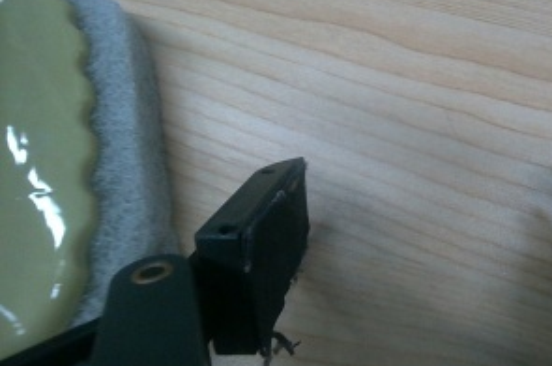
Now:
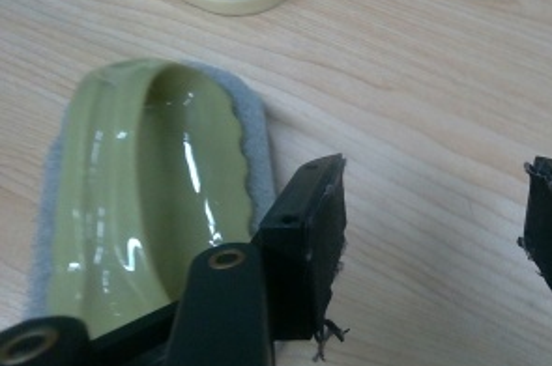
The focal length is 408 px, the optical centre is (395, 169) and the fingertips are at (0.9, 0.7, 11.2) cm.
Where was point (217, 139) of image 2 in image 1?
[40, 57]
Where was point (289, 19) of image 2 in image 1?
out of view
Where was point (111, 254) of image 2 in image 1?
out of view
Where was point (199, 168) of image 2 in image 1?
[5, 95]
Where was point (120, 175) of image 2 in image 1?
out of view
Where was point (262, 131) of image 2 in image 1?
[122, 45]
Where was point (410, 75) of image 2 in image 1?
out of view
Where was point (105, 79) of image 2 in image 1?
out of view
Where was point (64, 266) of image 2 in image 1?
out of view
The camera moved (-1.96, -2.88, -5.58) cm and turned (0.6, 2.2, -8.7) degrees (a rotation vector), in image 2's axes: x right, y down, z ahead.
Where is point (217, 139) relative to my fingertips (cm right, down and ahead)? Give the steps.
Match in image 1: (40, 57)
Lens distortion: small
With the camera's turn undone = (40, 57) rotated by (-0.6, -2.2, 8.7) degrees = (35, 3)
Shift in x = 35 - 217 = -182 px
Pixels from centre = 35 - 395 = -360 px
Depth = (focal length · move right - pixels from centre · move ahead) / shift = (408 · (-1.96) - (-360) · (-5.58)) / (-182) = (-799.68 - 2008.8) / (-182) = -2808.48 / (-182) = 15.4 cm
Right of the camera = (x - centre x) · depth / focal length = (217 - 395) · 15.4 / 408 = -6.7 cm
Down from the camera = (y - centre y) · depth / focal length = (139 - 169) · 15.4 / 408 = -1.1 cm
Offset = (right, down, depth) - fingertips = (-6.7, -1.1, 15.4) - (0.9, 0.7, 11.2) = (-7.6, -1.8, 4.2) cm
Would closing now pinch that exact spot? no
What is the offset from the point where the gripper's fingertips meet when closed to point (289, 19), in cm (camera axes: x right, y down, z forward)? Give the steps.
Match in image 1: out of view, so can't triangulate
Estimated depth ≈ 21.8 cm
Right of the camera = (x - centre x) · depth / focal length = (289 - 395) · 21.8 / 408 = -5.7 cm
Down from the camera = (y - centre y) · depth / focal length = (19 - 169) · 21.8 / 408 = -8.0 cm
Offset = (right, down, depth) - fingertips = (-5.7, -8.0, 21.8) - (0.9, 0.7, 11.2) = (-6.6, -8.7, 10.6) cm
Would closing now pinch that exact spot? no
